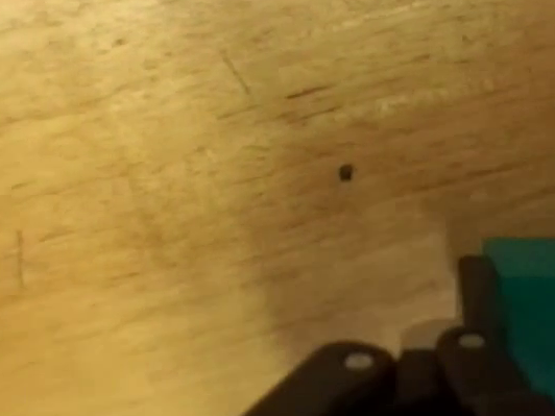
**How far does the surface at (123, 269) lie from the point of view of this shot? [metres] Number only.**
0.223

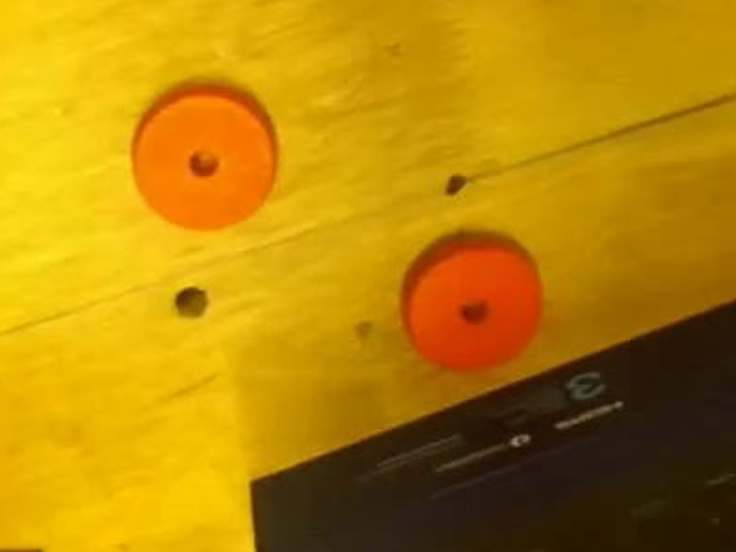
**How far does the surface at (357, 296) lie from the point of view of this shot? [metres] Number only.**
0.380

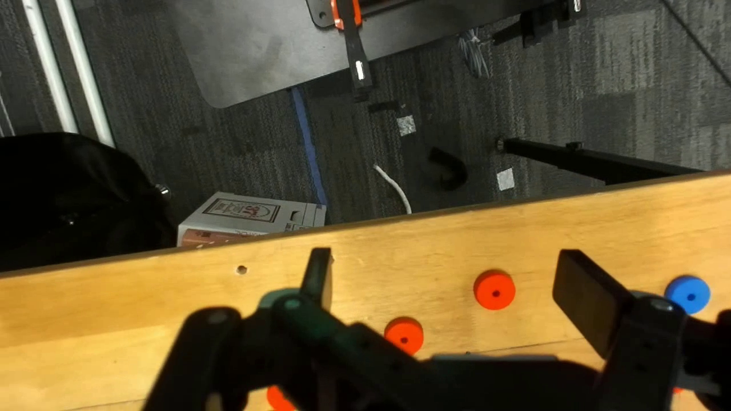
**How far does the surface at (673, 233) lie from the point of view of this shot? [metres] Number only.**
0.381

